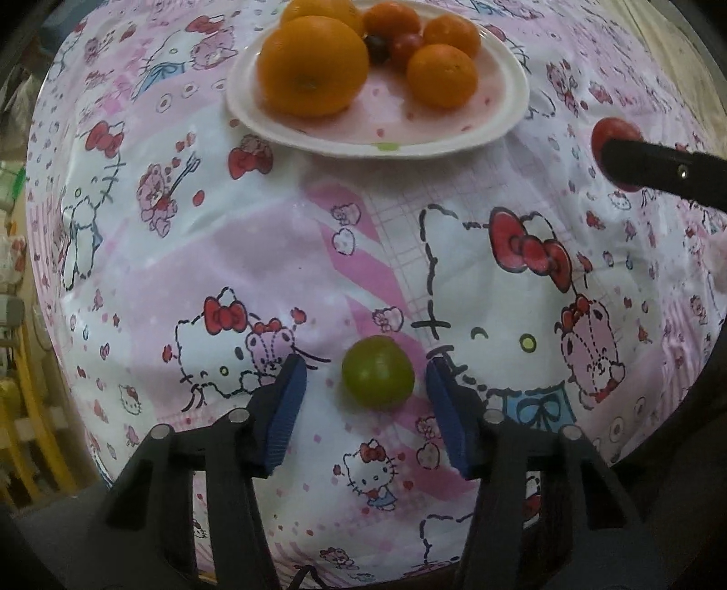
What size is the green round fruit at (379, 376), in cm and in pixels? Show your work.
True size ≈ 3.1 cm
Opposite edges: (361, 340), (394, 405)
Apparent size = √((394 − 361)² + (405 − 340)²) = 73 px
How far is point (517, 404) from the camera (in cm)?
11.3
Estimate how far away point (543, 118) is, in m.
0.138
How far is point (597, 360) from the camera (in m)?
0.113
